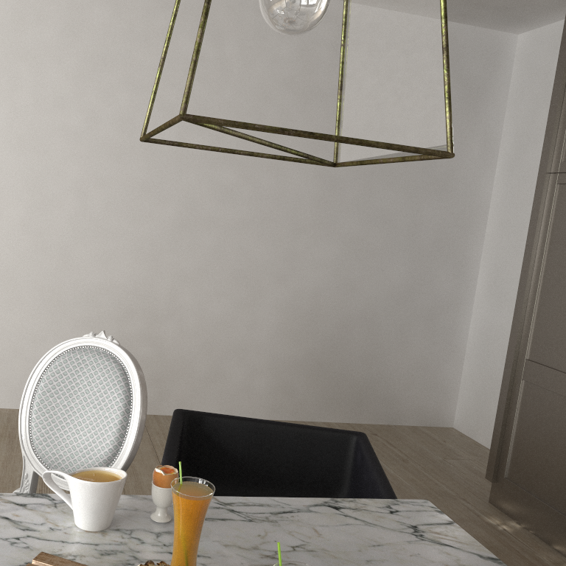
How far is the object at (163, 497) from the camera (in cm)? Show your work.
Edge pixels: (167, 464), (157, 522)
Physical size ≈ 11.2 cm
Size in pixels = √((167 - 157)² + (522 - 464)²) = 59 px
Focal length ≈ 650 px
Distance = focal length × physical size / size in pixels = 650 × 11.2 / 59 = 123.4 cm
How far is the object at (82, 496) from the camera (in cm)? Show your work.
Edge pixels: (41, 475), (126, 475)
Physical size ≈ 15.6 cm
Size in pixels = 126 - 41 = 85 px
Distance = focal length × physical size / size in pixels = 650 × 15.6 / 85 = 119.3 cm
